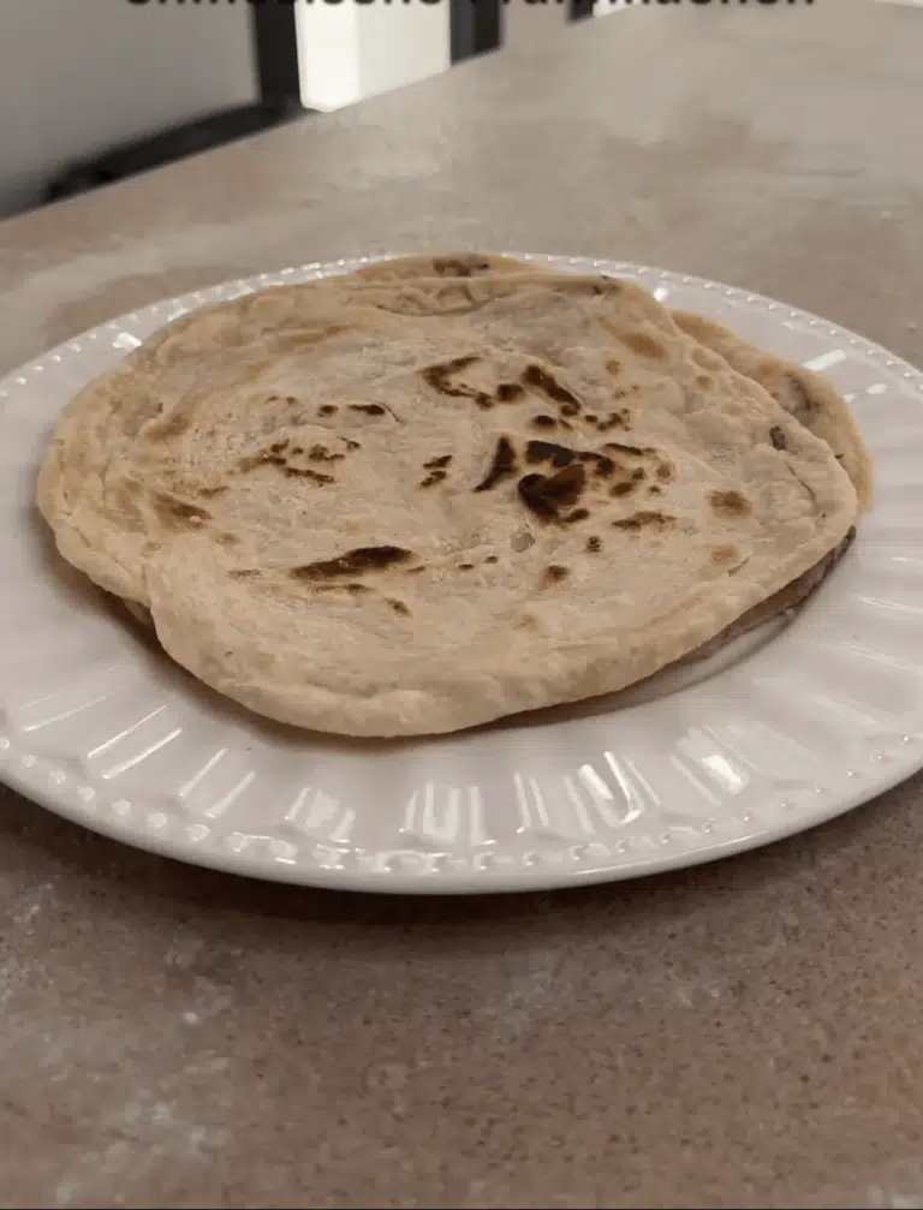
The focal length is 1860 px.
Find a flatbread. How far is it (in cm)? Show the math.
Position in the image: (436, 496)
Endpoints: (37, 496), (855, 496)
Apparent size = 855 - 37 = 818 px
Physical size ≈ 19.5 cm
Distance = focal length × physical size / apparent size = 1860 × 19.5 / 818 = 44.3 cm
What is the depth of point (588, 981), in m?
0.359
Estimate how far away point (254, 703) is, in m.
0.378
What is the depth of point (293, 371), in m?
0.498
